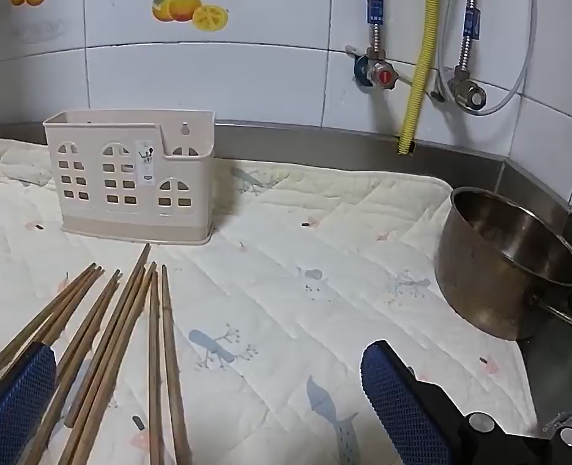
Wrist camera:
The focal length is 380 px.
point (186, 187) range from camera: 39 cm
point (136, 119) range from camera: 40 cm
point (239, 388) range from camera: 26 cm
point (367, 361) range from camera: 11 cm
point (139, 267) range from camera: 37 cm
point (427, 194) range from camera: 52 cm
